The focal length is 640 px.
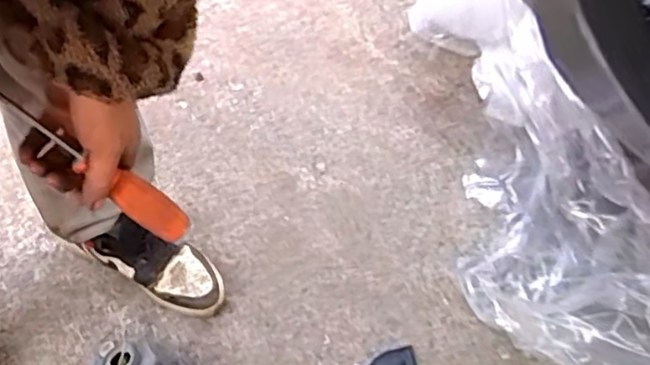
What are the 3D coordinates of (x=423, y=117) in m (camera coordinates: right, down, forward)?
(0.162, -0.109, 1.208)

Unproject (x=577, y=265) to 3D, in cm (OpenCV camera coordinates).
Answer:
(34.7, 12.4, 100.4)

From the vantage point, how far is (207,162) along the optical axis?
43.23 inches

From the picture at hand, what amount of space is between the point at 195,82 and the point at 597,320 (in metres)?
0.75

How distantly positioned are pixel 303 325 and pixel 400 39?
646 mm

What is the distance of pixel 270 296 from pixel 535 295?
376 mm

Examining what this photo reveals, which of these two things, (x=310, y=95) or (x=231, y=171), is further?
(x=310, y=95)

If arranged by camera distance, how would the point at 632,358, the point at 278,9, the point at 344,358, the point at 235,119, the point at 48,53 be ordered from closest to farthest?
1. the point at 48,53
2. the point at 632,358
3. the point at 344,358
4. the point at 235,119
5. the point at 278,9

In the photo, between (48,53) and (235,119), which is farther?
(235,119)

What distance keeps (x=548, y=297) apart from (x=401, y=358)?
9.16 inches

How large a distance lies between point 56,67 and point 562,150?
857 millimetres

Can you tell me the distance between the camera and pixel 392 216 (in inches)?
42.57

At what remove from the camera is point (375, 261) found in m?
1.02

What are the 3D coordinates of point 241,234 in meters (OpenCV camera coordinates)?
(-0.134, 0.083, 1.011)

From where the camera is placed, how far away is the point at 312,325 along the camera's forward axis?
3.070ft

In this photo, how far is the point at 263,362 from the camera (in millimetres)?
885

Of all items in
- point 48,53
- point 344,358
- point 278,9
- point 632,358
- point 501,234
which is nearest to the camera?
point 48,53

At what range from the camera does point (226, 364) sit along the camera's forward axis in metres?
0.87

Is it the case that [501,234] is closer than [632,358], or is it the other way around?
[632,358]

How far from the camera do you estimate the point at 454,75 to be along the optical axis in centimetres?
128.6

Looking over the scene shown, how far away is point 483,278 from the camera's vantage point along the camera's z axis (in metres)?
0.99

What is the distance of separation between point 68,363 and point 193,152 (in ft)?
1.41

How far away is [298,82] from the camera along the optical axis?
1.24 m
